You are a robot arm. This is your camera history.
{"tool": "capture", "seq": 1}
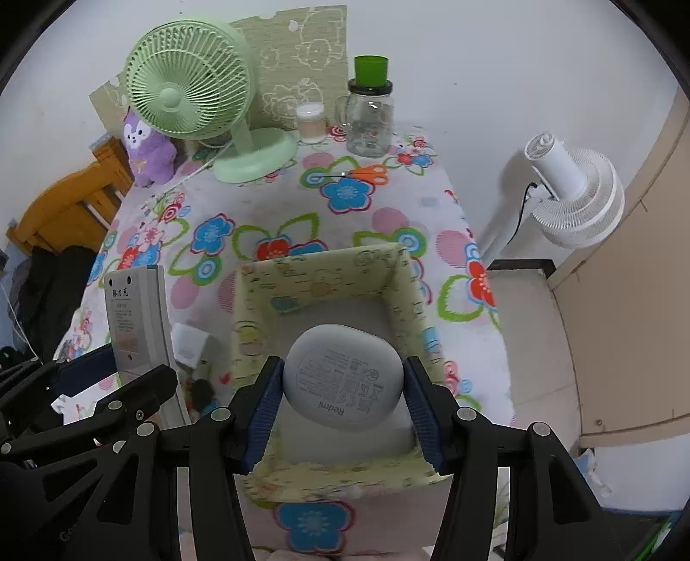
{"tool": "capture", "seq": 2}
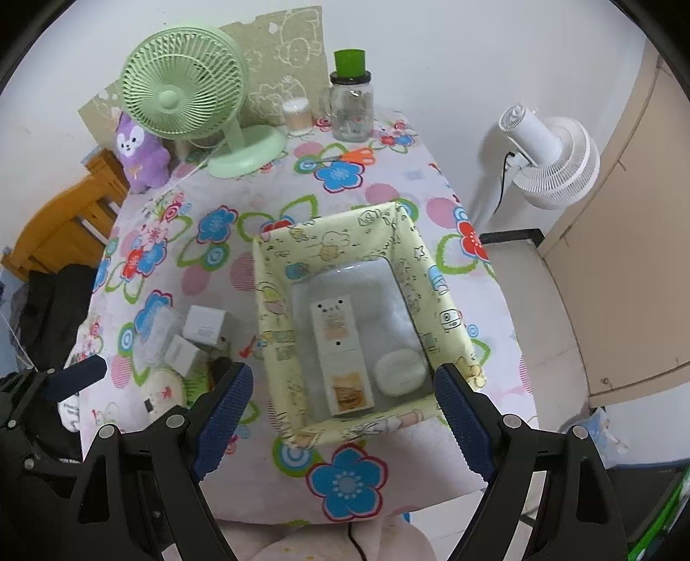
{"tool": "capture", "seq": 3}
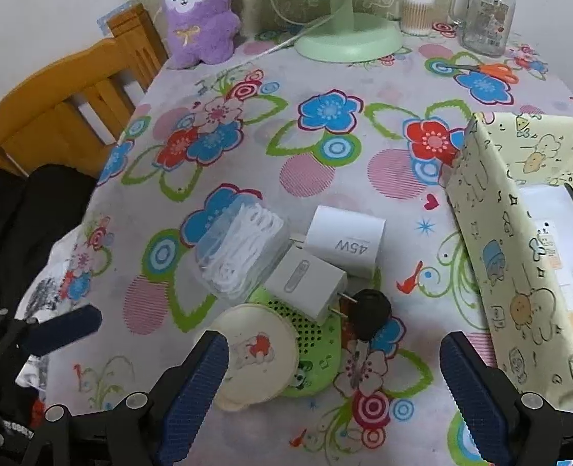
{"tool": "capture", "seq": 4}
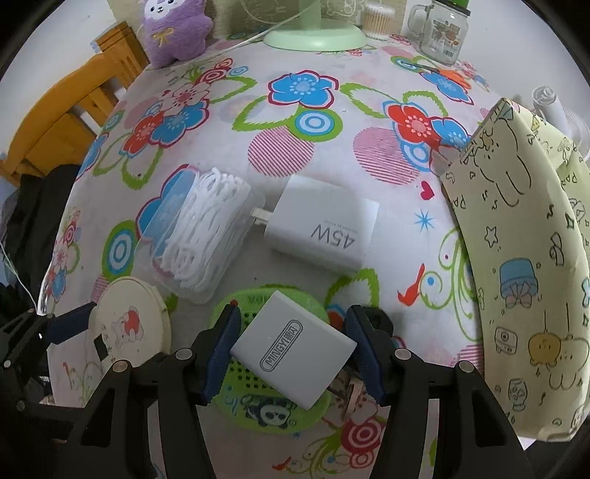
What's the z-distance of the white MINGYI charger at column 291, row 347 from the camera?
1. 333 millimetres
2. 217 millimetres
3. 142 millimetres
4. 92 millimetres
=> 4
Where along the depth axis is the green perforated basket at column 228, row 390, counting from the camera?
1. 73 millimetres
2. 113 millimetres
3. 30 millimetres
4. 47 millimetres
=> 2
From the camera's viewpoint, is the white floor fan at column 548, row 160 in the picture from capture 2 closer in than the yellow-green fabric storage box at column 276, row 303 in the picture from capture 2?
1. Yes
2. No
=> 2
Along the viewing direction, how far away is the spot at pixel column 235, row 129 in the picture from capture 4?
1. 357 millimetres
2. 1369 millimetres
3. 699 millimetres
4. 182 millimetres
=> 4
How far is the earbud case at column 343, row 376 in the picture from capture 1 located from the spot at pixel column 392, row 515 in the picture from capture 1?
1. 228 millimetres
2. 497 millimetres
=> 1
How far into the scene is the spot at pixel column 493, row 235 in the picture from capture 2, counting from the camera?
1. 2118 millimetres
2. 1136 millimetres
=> 2
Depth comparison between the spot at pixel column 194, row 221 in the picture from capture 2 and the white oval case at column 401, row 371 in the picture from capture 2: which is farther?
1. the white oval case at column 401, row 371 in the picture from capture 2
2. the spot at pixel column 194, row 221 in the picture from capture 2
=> 2
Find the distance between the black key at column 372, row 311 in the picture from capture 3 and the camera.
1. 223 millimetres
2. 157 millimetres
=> 1
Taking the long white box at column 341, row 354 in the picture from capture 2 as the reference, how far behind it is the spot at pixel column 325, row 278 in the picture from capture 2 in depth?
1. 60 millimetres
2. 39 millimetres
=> 1
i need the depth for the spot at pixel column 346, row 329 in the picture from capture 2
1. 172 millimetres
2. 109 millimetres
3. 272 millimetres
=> 3
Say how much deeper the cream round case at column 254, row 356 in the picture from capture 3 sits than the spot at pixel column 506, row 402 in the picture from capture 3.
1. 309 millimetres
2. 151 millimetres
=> 2
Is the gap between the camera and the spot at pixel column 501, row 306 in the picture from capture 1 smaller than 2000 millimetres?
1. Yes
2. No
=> 1
